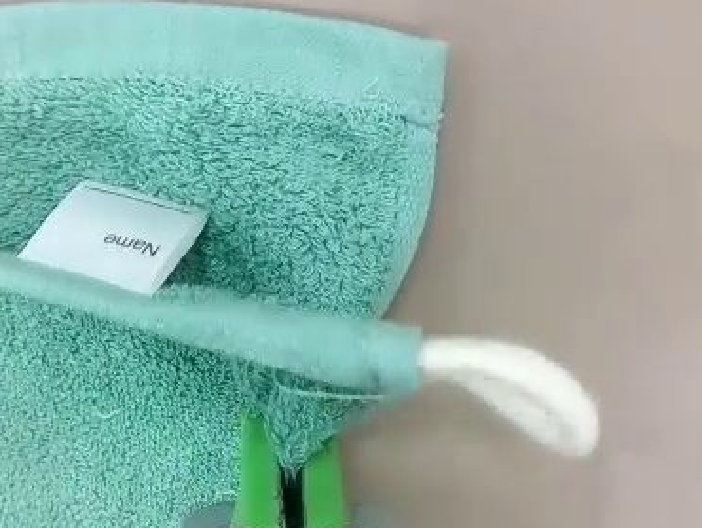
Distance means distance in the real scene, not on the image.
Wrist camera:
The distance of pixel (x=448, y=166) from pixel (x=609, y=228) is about 4.0 centimetres.
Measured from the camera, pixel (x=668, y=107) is 14.0 centimetres away.
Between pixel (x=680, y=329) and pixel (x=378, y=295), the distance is 7.5 centimetres.
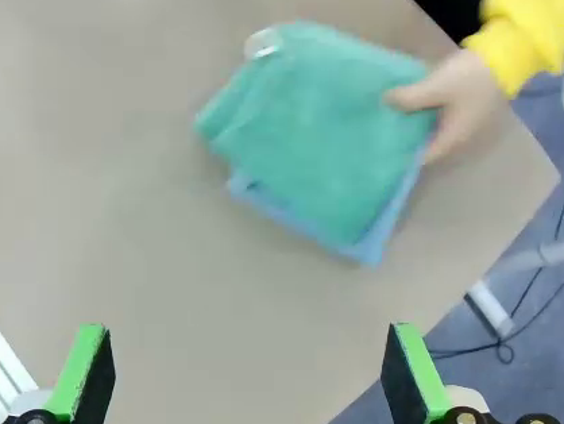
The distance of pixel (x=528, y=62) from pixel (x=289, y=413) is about 40.1 centimetres.
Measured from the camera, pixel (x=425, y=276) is 49.3 centimetres away.
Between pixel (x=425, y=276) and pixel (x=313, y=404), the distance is 17.3 centimetres.
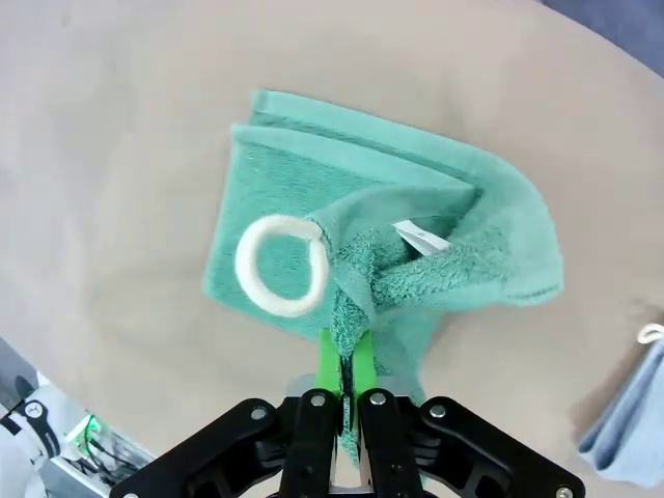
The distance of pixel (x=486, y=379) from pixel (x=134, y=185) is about 36.0 centimetres.
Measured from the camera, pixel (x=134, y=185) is 31.3 centimetres away.
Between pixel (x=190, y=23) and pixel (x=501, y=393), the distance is 42.2 centimetres.
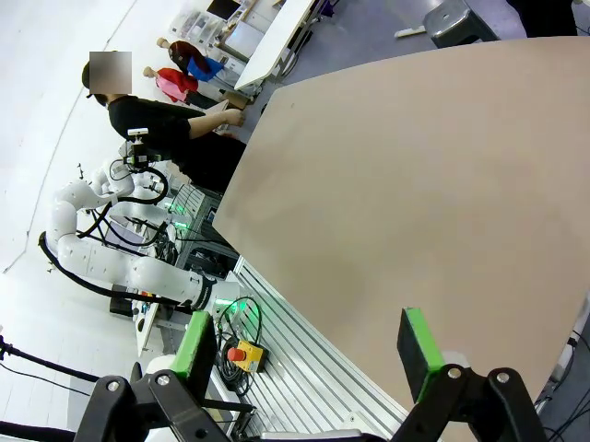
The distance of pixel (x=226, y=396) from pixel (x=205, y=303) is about 32.4 centimetres.
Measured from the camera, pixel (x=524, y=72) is 39.4 centimetres away.
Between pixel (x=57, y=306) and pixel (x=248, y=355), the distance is 402.7 centimetres.
